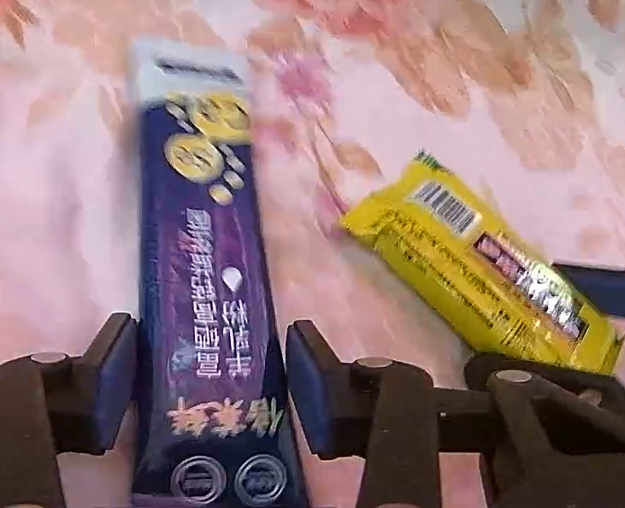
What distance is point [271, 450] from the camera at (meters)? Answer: 0.132 meters, roughly.
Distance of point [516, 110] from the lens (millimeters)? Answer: It's 281 millimeters away.
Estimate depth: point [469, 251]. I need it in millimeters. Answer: Depth: 201 millimeters.
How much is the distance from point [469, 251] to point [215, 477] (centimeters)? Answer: That's roughly 11.2 centimeters.
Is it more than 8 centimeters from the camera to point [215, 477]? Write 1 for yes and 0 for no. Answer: 1
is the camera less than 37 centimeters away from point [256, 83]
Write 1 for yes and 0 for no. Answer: 1
